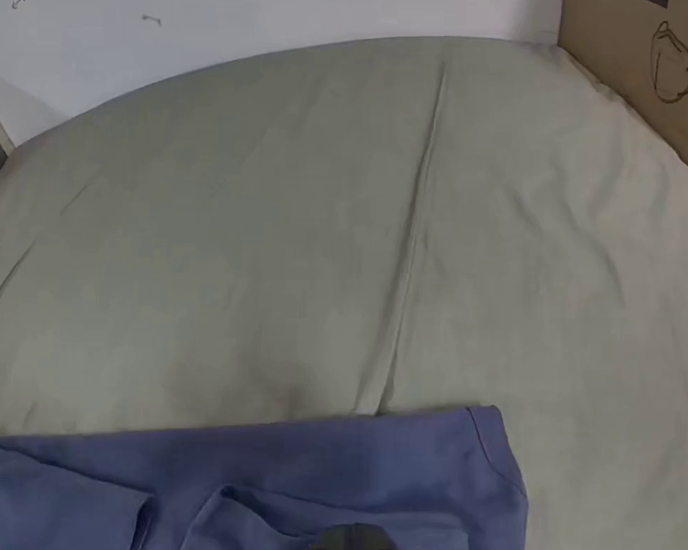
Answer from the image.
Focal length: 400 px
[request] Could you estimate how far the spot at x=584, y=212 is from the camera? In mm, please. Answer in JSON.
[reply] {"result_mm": 338}
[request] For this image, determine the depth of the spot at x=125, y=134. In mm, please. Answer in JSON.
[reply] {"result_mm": 645}
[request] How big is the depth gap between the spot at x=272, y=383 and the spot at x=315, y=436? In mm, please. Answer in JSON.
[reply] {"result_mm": 33}
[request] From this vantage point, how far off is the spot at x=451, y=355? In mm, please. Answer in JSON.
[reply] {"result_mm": 249}
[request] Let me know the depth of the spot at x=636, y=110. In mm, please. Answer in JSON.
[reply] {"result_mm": 526}
